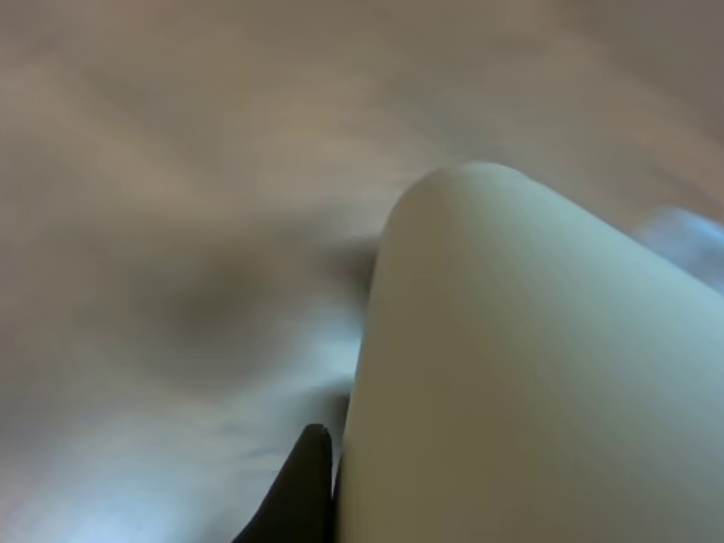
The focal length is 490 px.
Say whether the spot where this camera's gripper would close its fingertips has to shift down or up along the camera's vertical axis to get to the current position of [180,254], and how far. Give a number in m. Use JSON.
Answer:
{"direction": "up", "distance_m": 0.050}

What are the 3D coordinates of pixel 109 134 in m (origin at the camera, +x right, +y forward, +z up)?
(-0.230, 0.436, 0.124)

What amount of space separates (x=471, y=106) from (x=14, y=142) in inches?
17.11

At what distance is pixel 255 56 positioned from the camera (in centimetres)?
47.1

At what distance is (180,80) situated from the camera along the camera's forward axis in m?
0.454

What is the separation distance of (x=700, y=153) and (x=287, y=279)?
48.7cm

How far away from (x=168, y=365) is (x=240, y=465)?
0.110 meters

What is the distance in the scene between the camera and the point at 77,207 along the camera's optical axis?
1.396ft

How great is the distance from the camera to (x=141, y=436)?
418mm

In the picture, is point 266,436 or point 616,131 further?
point 616,131

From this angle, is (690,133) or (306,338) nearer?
(306,338)

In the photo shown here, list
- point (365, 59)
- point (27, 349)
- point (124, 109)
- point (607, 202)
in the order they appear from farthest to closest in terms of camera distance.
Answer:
point (607, 202), point (365, 59), point (124, 109), point (27, 349)

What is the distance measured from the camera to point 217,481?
0.428 m

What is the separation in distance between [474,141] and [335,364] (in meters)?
0.267

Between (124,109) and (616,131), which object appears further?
(616,131)

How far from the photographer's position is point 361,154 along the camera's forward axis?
48.3cm

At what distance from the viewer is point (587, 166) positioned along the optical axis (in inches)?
20.97

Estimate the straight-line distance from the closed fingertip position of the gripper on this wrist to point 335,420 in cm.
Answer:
37.4

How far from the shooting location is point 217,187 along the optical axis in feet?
1.483

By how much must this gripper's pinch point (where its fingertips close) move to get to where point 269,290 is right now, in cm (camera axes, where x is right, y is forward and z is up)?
(-8.2, 35.8, 1.7)

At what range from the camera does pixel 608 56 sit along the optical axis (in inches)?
21.70

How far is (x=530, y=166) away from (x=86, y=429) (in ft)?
1.616

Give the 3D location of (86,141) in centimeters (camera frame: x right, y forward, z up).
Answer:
(-24.9, 43.2, 11.8)

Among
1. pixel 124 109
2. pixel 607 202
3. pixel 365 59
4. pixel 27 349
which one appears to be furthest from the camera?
pixel 607 202

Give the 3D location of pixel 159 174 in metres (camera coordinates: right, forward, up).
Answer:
(-0.186, 0.442, 0.089)

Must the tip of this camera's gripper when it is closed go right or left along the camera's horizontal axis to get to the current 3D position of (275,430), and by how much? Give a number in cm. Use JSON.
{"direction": "left", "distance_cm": 7.5}
